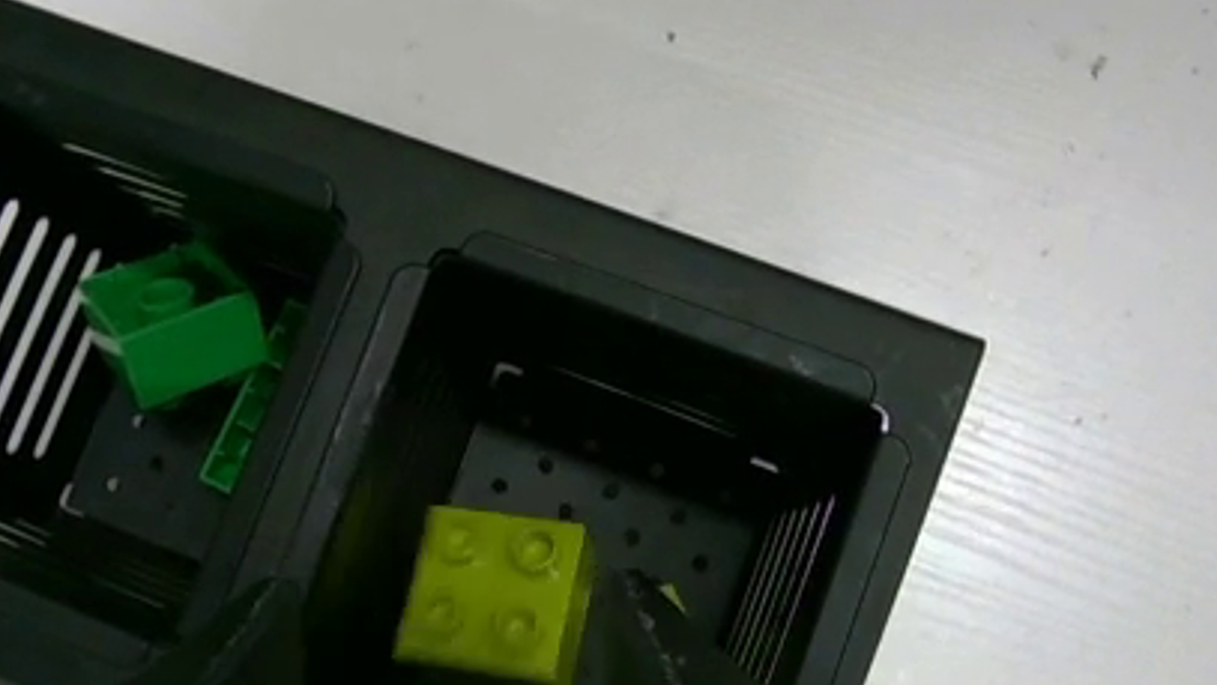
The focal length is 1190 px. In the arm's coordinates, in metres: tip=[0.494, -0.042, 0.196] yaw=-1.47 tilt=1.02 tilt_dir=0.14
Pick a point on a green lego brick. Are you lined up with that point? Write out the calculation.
Green lego brick: pixel (503, 581)
Spot straight below the gripper: (498, 609)
Error right in the image ≈ 0.002 m
Error up in the image ≈ 0.006 m
Image right, in the arm's axes = (cos(yaw), sin(yaw)) = (cos(-1.47), sin(-1.47)) = (0.101, -0.995)
Image up, in the arm's axes = (-sin(yaw), cos(yaw)) = (0.995, 0.101)
Move = error right × image right + error up × image up = 0.002 × (0.101, -0.995) + 0.006 × (0.995, 0.101) = (0.006, -0.001) m
New position = tip + move = (0.494, -0.042) + (0.006, -0.001) = (0.500, -0.043) m
Distance to move = √(0.006² + (-0.001)²) = 0.006 m
Lined up (within 0.02 m)? 0.006 < 0.02, so yes
